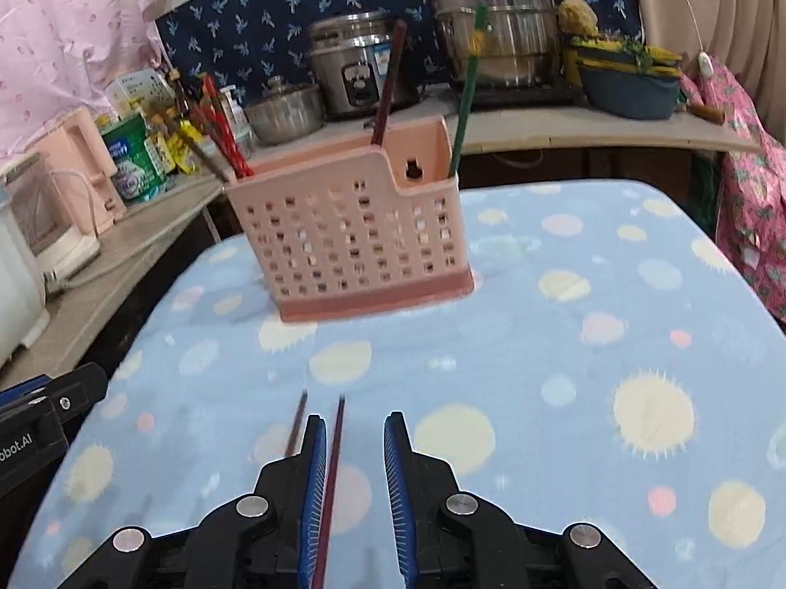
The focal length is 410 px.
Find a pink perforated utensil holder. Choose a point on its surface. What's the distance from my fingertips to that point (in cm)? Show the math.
Where the fingertips would meet: pixel (357, 440), depth ≈ 12.9 cm
Pink perforated utensil holder: pixel (352, 235), depth ≈ 32.6 cm
Forward = object depth - fingertip depth = 32.6 - 12.9 = 19.7 cm
Right of the fingertips ≈ -0.3 cm
Down from the fingertips ≈ -11.2 cm
Distance = √(forward² + right² + down²) = √(19.7² + (-0.3)² + (-11.2)²) = 22.7 cm
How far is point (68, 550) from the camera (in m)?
0.239
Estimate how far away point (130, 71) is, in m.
0.915
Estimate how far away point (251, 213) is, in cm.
32.3
